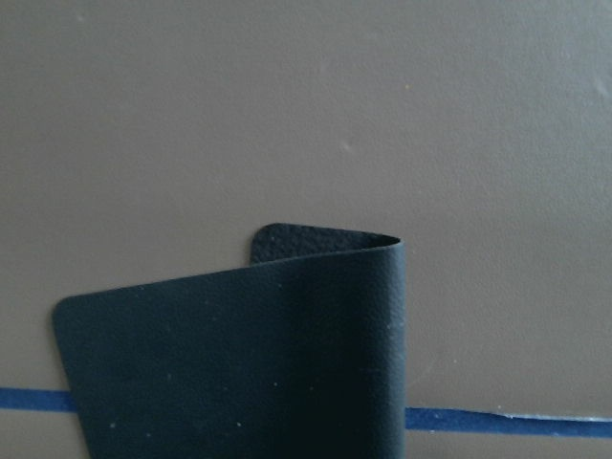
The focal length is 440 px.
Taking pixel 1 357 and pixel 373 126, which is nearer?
pixel 373 126

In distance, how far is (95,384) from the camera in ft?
0.601

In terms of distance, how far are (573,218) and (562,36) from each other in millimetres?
66

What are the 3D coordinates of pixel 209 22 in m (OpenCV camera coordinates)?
(-0.036, -0.077, 0.165)

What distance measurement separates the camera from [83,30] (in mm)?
168

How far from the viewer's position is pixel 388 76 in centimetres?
16.3

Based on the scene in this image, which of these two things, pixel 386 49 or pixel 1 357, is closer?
pixel 386 49

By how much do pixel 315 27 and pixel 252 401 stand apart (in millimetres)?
147

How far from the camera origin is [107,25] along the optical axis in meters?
0.168

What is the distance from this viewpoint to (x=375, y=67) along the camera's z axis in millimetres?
163

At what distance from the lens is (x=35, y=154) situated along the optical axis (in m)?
0.177

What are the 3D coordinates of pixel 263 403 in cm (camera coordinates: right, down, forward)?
(-1.8, 7.1, 17.8)

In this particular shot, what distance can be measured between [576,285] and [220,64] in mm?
160

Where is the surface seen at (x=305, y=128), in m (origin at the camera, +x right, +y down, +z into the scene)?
(-0.001, -0.038, 0.168)

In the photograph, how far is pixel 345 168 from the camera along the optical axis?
0.556ft

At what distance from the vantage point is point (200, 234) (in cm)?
17.7

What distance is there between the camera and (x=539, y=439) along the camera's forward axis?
0.178 metres

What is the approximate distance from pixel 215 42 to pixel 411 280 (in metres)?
0.118

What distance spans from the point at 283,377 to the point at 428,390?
0.195ft

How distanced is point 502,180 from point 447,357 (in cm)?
7.3
